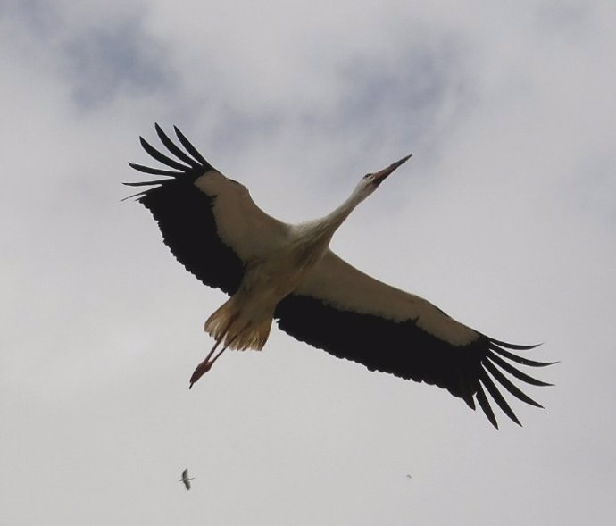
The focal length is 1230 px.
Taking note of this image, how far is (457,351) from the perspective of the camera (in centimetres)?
1245

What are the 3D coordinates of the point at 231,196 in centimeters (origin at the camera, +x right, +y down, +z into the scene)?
(-69, -61, 1120)

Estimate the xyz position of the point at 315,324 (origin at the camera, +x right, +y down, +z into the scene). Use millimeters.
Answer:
(76, 618, 12344)

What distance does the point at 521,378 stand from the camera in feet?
39.2

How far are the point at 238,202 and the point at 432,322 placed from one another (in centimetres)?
244

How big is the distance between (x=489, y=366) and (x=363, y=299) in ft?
4.70

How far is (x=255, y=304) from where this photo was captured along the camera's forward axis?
11352mm

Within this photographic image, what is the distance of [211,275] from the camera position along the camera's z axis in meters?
11.6

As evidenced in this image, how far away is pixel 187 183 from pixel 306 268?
132 centimetres

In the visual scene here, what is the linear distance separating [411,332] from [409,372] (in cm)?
40

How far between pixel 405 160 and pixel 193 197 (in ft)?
6.45

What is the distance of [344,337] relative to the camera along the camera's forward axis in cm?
1238

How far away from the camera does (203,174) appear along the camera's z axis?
1098 cm

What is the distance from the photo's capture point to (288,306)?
12.3 m

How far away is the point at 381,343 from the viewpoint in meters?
12.4

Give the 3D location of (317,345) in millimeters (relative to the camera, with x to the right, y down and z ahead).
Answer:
(94, 824, 12344)

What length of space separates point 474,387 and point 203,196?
339 cm

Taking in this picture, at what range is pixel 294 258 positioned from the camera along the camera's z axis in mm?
11125
